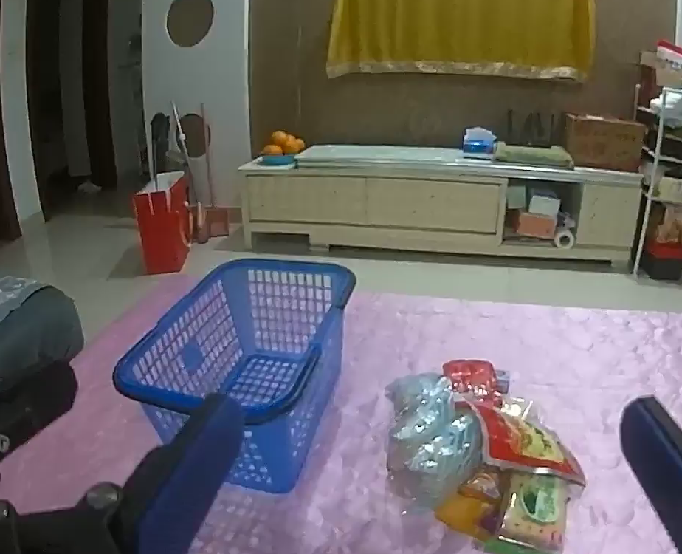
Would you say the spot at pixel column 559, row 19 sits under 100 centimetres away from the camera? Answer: nope
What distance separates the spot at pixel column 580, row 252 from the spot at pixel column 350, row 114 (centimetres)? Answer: 121.2 centimetres
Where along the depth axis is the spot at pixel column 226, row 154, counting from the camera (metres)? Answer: 2.239 metres
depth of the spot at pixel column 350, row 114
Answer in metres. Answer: 2.027 metres
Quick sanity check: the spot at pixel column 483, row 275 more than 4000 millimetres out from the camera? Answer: nope
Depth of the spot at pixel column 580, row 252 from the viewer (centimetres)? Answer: 167.8 centimetres
